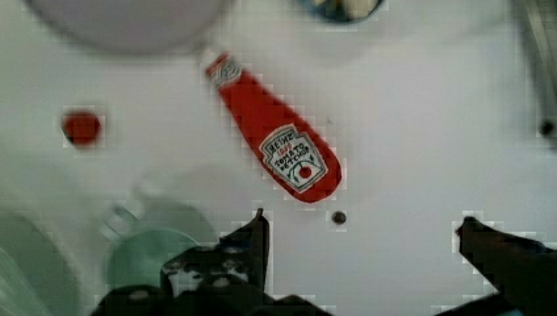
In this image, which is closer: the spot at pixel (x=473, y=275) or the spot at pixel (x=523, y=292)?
It's the spot at pixel (x=523, y=292).
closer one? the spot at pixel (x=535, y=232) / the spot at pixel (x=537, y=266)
Closer: the spot at pixel (x=537, y=266)
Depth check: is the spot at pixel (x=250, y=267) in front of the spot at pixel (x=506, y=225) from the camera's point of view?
yes
